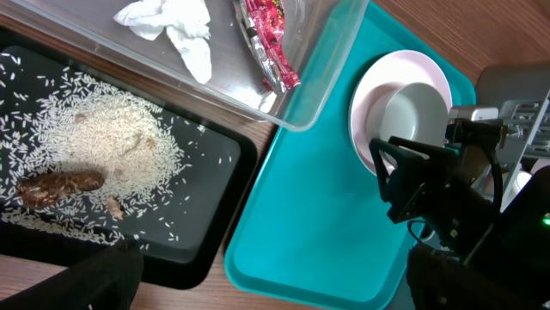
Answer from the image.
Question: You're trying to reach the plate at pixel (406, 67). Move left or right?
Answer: Right

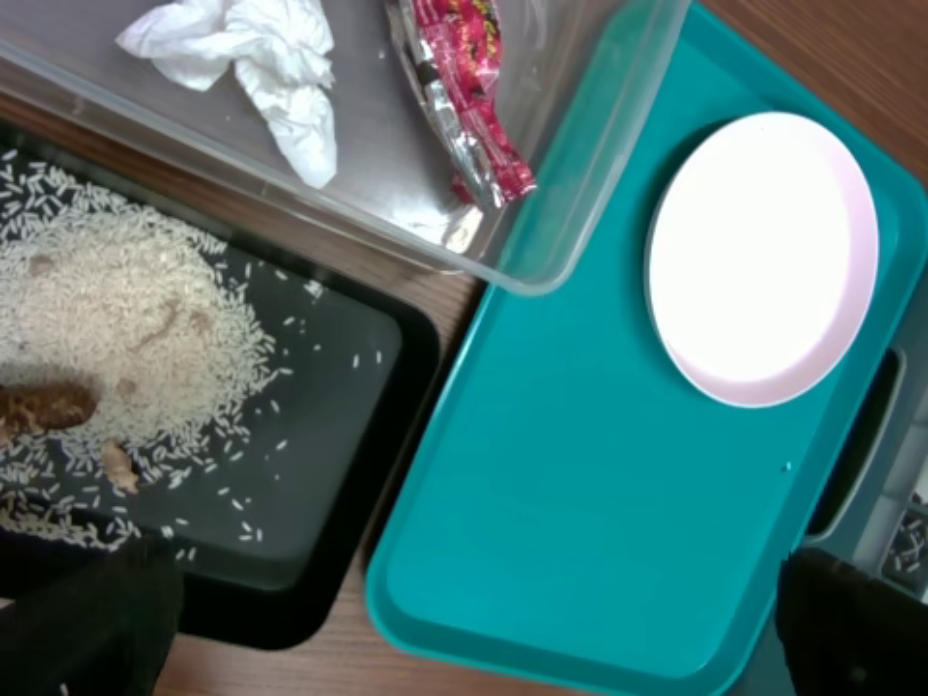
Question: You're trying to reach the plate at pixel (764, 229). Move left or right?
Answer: Right

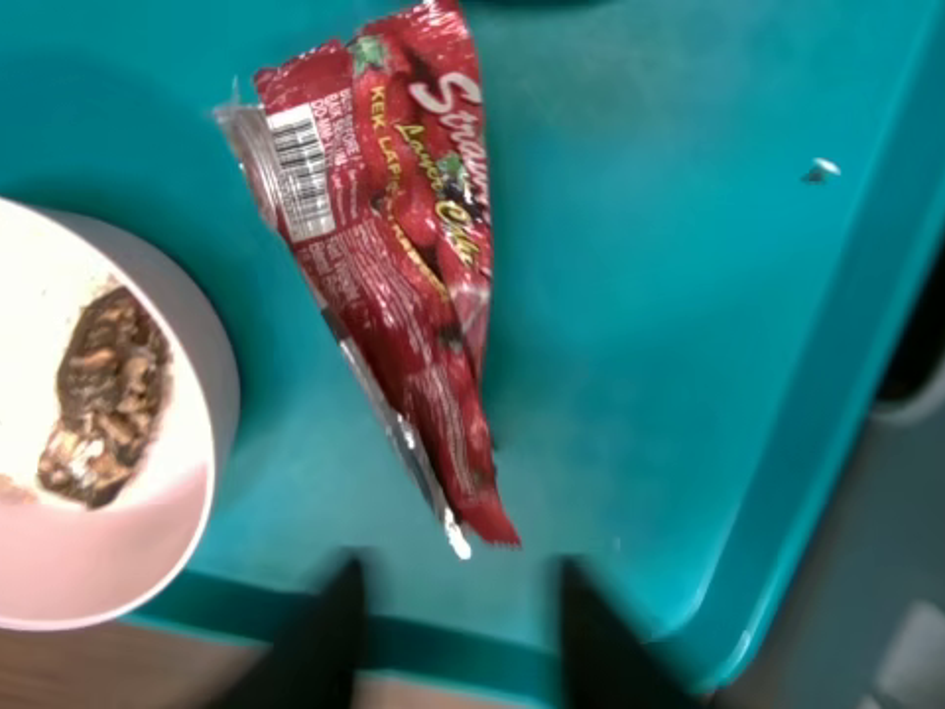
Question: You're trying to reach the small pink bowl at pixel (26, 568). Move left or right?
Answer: Left

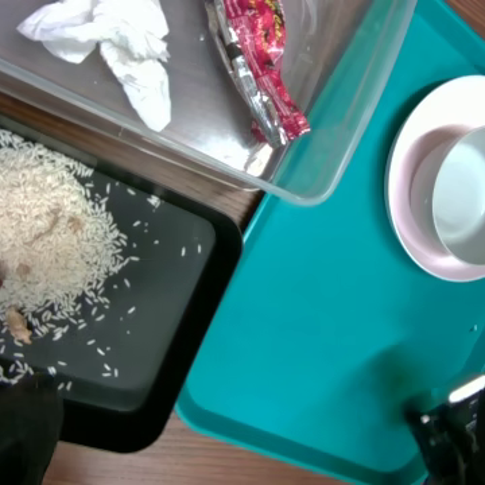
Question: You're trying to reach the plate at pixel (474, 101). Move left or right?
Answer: Right

